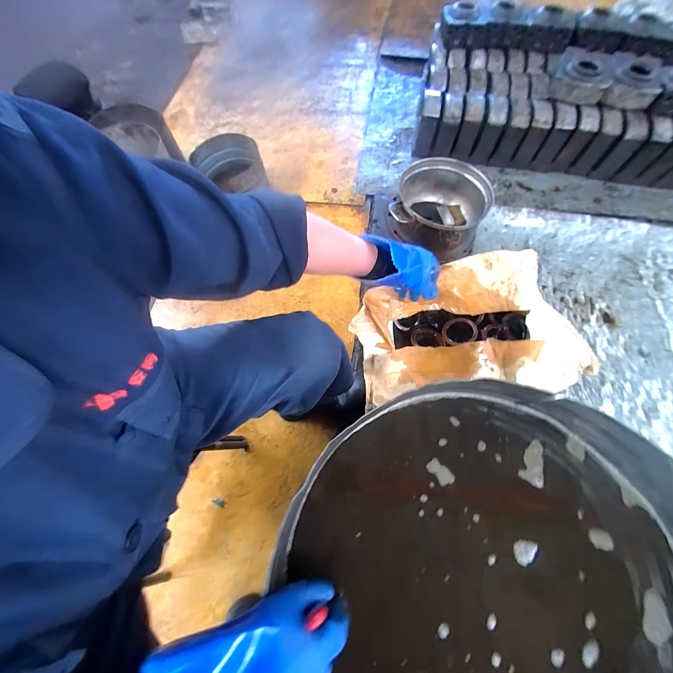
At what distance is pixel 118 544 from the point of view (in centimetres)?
24.2

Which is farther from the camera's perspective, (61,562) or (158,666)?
(158,666)

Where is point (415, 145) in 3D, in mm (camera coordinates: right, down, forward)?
(297, -716, 1128)

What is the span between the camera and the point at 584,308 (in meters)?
0.892

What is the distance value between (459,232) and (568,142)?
708 millimetres

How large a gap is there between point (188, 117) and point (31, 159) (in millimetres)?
1702

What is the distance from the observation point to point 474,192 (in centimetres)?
75.5

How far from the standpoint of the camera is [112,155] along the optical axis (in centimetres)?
19.3

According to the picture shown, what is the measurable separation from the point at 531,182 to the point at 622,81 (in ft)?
1.116

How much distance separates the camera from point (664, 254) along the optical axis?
0.923m

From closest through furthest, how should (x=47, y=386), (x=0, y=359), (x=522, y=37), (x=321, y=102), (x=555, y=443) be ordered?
(x=0, y=359) → (x=47, y=386) → (x=555, y=443) → (x=522, y=37) → (x=321, y=102)

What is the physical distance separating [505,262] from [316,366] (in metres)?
0.659

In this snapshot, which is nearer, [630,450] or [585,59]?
[630,450]

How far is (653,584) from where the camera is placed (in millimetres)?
416

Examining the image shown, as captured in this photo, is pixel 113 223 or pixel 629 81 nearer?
pixel 113 223

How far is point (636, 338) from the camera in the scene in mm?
854

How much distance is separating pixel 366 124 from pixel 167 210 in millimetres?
1301

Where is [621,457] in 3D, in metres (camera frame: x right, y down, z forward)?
(0.418, 0.177, 0.441)

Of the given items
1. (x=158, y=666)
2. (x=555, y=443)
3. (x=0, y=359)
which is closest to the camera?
(x=0, y=359)

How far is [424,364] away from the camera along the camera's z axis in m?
0.738

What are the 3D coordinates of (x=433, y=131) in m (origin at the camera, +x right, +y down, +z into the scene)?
(0.343, -0.725, 1.059)

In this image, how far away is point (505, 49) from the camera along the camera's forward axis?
1.112 meters

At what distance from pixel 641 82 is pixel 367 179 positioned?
2.861 ft
